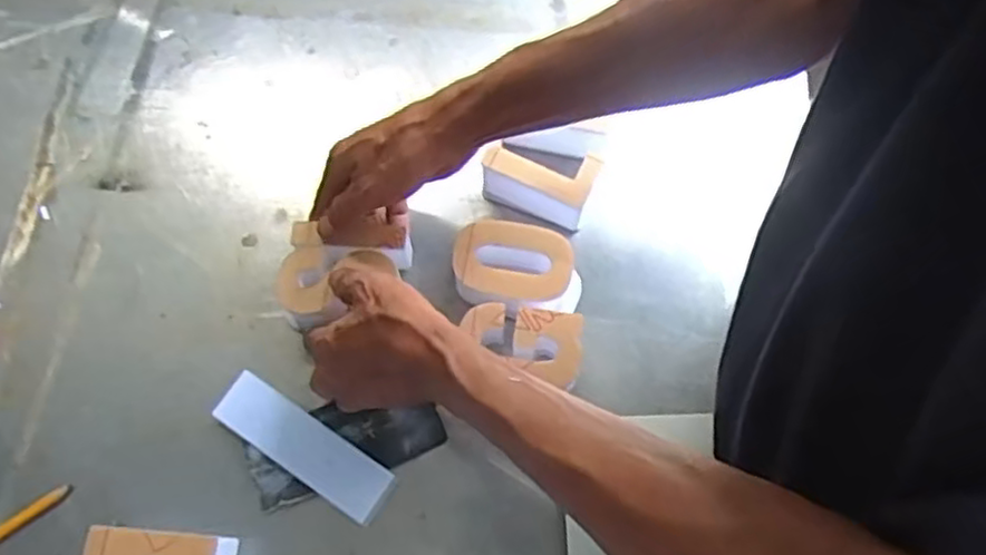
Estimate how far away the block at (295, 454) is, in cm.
54.8
